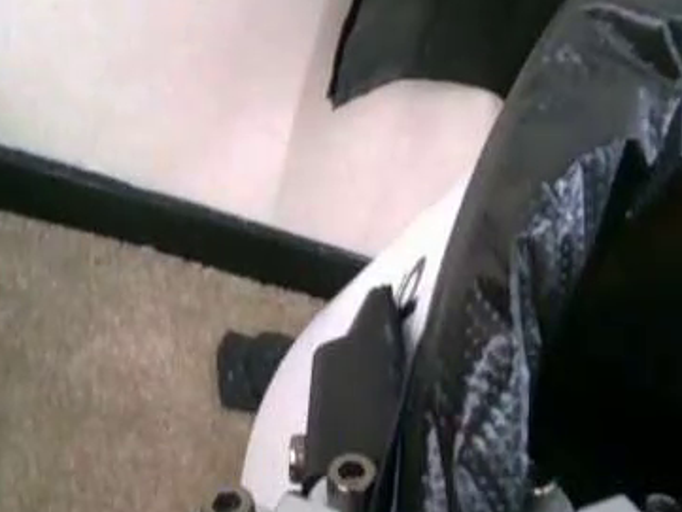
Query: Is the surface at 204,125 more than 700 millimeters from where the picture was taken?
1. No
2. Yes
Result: 1. No
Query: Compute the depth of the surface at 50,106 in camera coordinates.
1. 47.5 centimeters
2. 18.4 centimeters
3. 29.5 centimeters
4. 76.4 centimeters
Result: 1. 47.5 centimeters
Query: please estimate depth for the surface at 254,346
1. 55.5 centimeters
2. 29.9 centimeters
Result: 1. 55.5 centimeters
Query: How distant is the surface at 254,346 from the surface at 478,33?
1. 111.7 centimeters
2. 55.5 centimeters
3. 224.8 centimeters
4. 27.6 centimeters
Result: 4. 27.6 centimeters
